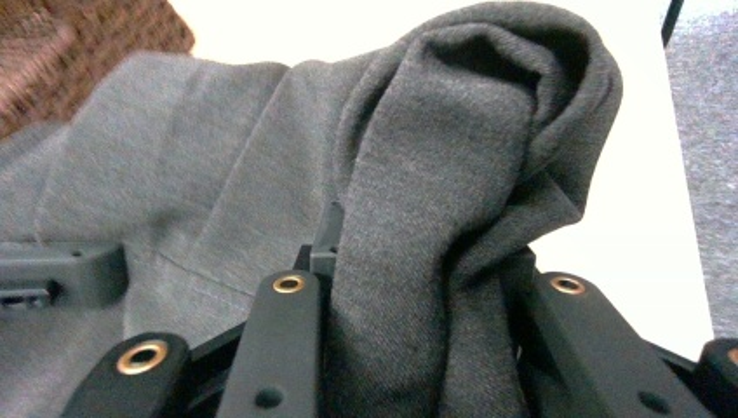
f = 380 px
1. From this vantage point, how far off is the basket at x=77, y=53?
Close to 254 mm.
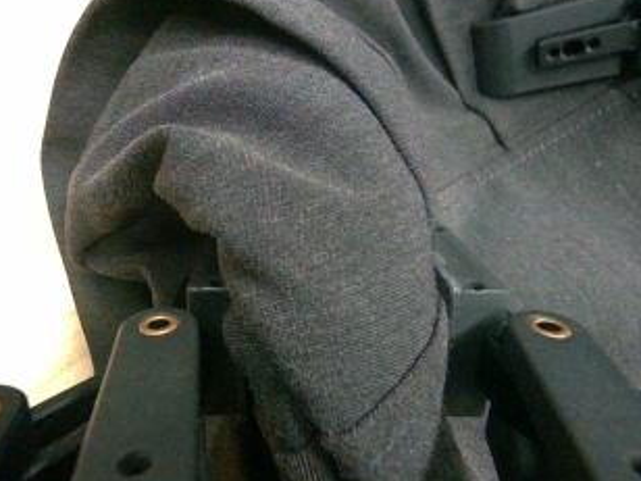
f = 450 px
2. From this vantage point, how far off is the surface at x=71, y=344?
Close to 138 mm.
